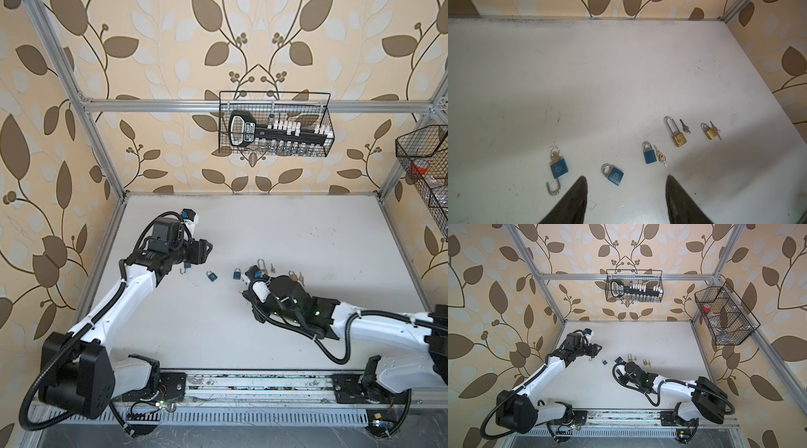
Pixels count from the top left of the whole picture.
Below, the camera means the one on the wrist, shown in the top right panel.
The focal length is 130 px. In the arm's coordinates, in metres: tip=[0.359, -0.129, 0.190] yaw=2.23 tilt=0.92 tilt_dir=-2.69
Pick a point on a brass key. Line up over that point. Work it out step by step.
Brass key: at (553, 156)
Going straight down, the gripper lands at: (602, 177)
Error right in the picture ≈ -0.095 m
Error up in the picture ≈ 0.034 m
Picture right, in the arm's axes = (cos(yaw), sin(yaw)) = (cos(2.23), sin(2.23)) = (-0.612, 0.790)
Picture up, in the arm's axes = (-sin(yaw), cos(yaw)) = (-0.790, -0.612)
Move = error right · picture right + error up · picture up = -0.095 · (-0.612, 0.790) + 0.034 · (-0.790, -0.612) = (0.031, -0.096) m
Goal = tip + move = (0.359, -0.129) + (0.031, -0.096) = (0.390, -0.225) m
Distance to move = √(0.031² + (-0.096)²) = 0.101 m
Lined up to begin with (within 0.02 m)? 0.101 ≥ 0.02, so no
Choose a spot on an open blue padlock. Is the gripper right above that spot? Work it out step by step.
Open blue padlock: at (559, 168)
Going straight down, the gripper lands at: (602, 177)
Error right in the picture ≈ -0.080 m
Error up in the picture ≈ 0.015 m
Picture right, in the arm's axes = (cos(yaw), sin(yaw)) = (cos(2.23), sin(2.23)) = (-0.612, 0.790)
Picture up, in the arm's axes = (-sin(yaw), cos(yaw)) = (-0.790, -0.612)
Move = error right · picture right + error up · picture up = -0.080 · (-0.612, 0.790) + 0.015 · (-0.790, -0.612) = (0.037, -0.072) m
Goal = tip + move = (0.359, -0.129) + (0.037, -0.072) = (0.396, -0.201) m
Distance to move = √(0.037² + (-0.072)²) = 0.081 m
Lined up (within 0.02 m)? 0.081 ≥ 0.02, so no
